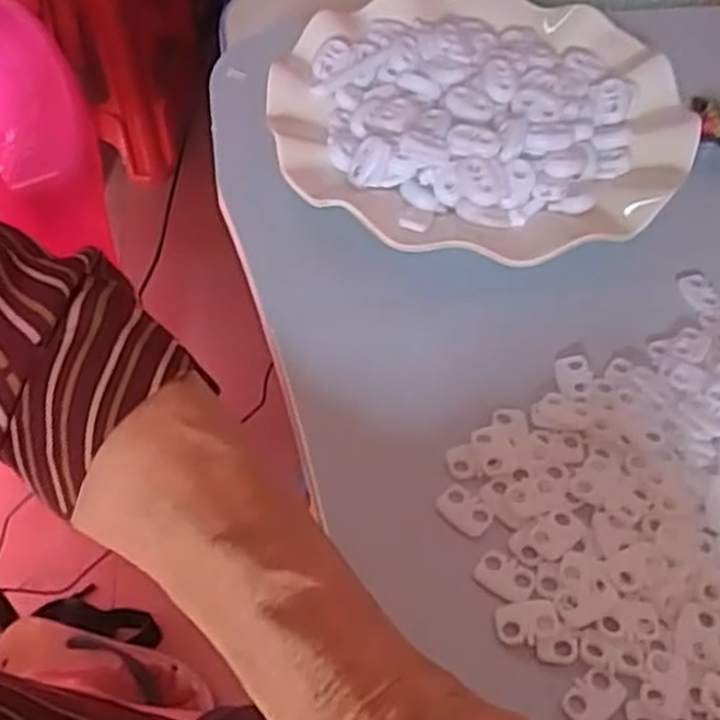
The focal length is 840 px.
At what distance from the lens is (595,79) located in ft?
1.24

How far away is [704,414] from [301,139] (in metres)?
0.19

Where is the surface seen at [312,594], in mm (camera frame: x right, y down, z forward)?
(-12, 59, 211)

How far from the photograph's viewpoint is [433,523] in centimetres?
26.8

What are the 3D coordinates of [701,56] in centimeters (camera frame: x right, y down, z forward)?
(17.9, -15.9, 43.9)

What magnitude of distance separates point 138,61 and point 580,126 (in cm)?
132.0

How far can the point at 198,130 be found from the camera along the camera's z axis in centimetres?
145.5

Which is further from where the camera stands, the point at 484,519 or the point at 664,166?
the point at 664,166

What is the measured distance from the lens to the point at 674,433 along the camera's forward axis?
28.2 cm

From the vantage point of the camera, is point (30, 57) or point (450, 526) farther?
point (30, 57)

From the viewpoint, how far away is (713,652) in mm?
239

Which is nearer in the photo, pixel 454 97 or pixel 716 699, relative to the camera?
pixel 716 699

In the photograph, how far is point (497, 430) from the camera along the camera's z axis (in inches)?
11.25

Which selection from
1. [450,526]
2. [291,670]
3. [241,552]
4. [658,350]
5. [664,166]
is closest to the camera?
[291,670]

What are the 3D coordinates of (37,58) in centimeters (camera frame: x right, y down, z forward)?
(-42.2, -39.5, 110.0)

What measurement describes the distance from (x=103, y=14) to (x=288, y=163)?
4.335 ft

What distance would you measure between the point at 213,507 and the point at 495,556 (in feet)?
0.29

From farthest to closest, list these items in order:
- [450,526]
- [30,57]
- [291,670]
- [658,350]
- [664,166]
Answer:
1. [30,57]
2. [664,166]
3. [658,350]
4. [450,526]
5. [291,670]

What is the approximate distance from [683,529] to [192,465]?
0.15m

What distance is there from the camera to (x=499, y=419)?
29.0 cm

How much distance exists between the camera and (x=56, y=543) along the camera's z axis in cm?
107.4

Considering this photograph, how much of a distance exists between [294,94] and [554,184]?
122 millimetres

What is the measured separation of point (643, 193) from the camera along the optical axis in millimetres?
344
